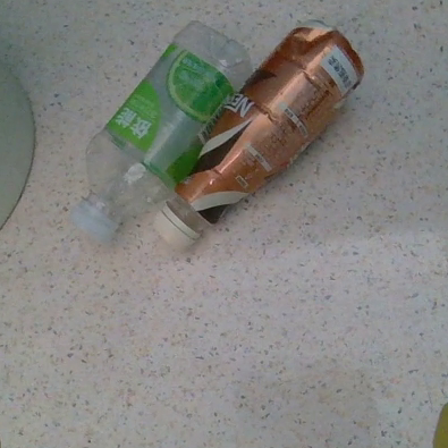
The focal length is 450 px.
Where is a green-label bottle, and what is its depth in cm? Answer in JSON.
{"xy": [161, 137], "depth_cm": 28.1}
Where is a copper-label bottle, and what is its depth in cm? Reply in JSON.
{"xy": [279, 109], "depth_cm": 26.3}
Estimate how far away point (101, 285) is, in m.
0.327
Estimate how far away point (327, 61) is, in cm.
25.7
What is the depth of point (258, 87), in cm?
27.0
